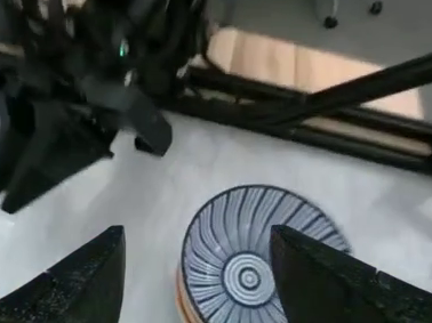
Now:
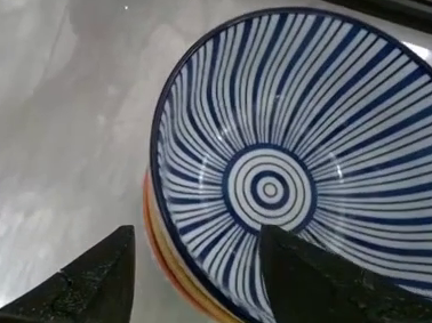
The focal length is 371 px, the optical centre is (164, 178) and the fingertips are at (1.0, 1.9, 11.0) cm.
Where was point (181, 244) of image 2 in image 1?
[198, 309]
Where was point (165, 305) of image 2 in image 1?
out of view
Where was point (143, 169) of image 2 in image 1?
[174, 267]
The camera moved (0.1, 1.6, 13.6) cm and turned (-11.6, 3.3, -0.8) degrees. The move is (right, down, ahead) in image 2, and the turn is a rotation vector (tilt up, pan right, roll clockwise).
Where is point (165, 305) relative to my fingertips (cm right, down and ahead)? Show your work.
In image 1: out of view, so can't triangulate
Depth by eye ≈ 21.0 cm
Right of the camera = (x − centre x) × depth ÷ focal length = (165 − 164) × 21.0 ÷ 371 = 0.1 cm
Down from the camera = (y − centre y) × depth ÷ focal length = (305 − 178) × 21.0 ÷ 371 = 7.2 cm
Offset = (right, down, depth) − fingertips = (0.1, 7.2, 21.0) − (1.0, 1.9, 11.0) = (-0.9, 5.3, 10.0) cm
Between the fingers? no
